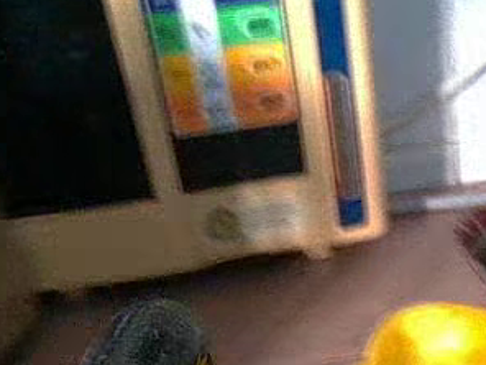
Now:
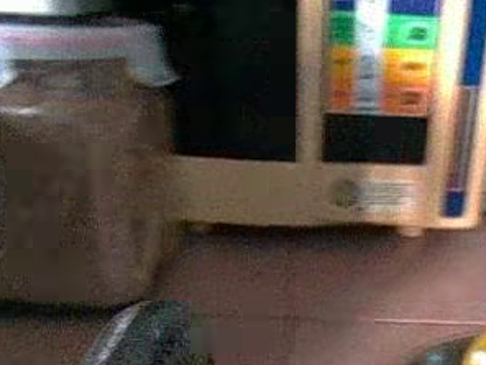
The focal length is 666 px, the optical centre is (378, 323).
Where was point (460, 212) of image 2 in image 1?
[364, 220]
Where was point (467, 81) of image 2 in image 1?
[328, 69]
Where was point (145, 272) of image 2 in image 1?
out of view
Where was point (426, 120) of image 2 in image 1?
[295, 123]
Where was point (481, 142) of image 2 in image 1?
[367, 134]
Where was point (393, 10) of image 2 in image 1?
[222, 3]
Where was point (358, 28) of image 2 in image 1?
[188, 31]
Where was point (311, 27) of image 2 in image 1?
[129, 38]
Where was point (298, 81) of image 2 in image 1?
[131, 106]
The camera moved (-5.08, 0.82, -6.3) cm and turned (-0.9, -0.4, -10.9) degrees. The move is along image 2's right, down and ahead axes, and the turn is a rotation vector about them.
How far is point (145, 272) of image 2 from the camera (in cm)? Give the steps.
Match in image 1: out of view, so can't triangulate
Depth by eye ~ 34.9 cm
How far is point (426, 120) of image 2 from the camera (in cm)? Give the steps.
Match in image 1: (295, 123)
Lens distortion: small
Corrected for the turn = (295, 123) rotated by (0.9, 0.4, 10.9) degrees = (340, 100)
Shift in x = 340 - 426 = -86 px
Pixels from centre = 340 - 378 = -38 px
Depth = (focal length * move right - pixels from centre * move ahead) / shift = (666 * (-5.08) - (-38) * (-6.3)) / (-86) = (-3383.28 - 239.4) / (-86) = -3622.68 / (-86) = 42.1 cm
